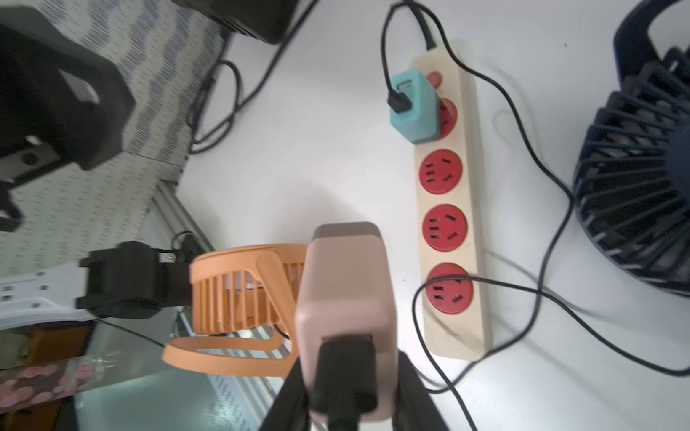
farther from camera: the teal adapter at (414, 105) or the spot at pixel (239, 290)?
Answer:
spot at pixel (239, 290)
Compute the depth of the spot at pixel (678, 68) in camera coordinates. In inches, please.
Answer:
5.6
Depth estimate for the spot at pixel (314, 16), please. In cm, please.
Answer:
41.3
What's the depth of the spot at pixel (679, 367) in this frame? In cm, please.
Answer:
16.9
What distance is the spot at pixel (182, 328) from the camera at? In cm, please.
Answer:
49.5
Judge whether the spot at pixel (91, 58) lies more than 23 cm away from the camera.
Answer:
No.
